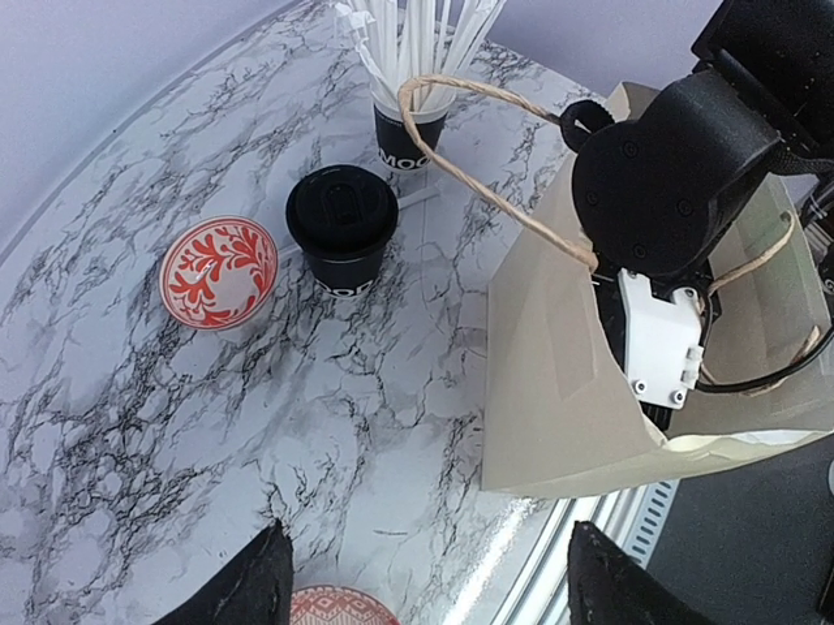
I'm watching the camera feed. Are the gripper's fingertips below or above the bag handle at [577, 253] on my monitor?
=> Below
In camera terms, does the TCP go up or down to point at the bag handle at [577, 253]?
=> Up
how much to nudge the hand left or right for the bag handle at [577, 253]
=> Right 81 millimetres
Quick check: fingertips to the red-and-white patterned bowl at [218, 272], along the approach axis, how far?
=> Around 324 millimetres
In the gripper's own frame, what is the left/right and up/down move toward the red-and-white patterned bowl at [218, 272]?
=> Left 208 millimetres, down 37 millimetres
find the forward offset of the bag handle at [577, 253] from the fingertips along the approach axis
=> Around 160 millimetres
